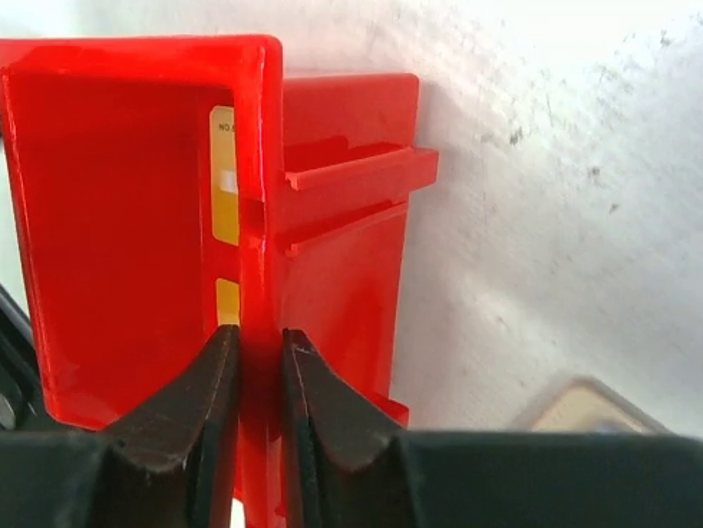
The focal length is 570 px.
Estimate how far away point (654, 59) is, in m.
0.143
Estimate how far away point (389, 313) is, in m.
0.189
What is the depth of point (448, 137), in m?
0.179
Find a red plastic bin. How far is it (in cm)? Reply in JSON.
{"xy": [151, 244], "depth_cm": 22.7}
